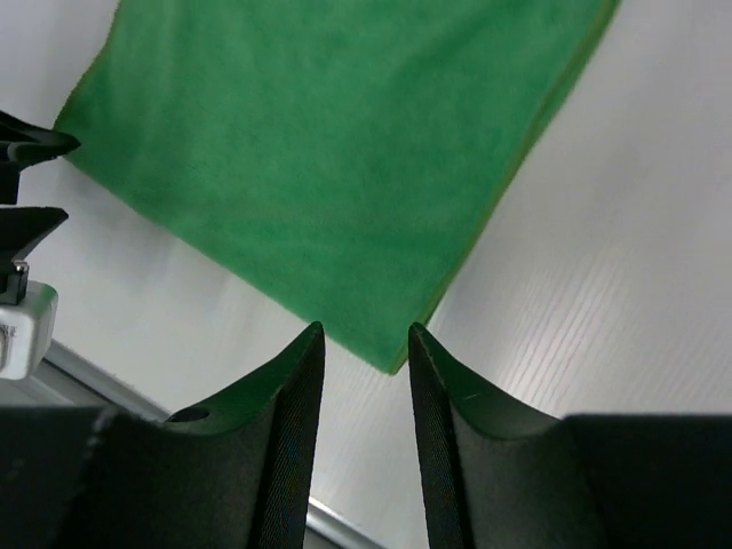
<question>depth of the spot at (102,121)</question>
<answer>~0.326m</answer>
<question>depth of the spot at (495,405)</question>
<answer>~0.078m</answer>
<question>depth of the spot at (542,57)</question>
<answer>~0.234m</answer>
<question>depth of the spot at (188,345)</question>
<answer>~0.334m</answer>
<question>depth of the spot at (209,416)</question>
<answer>~0.070m</answer>
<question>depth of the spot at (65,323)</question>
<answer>~0.367m</answer>
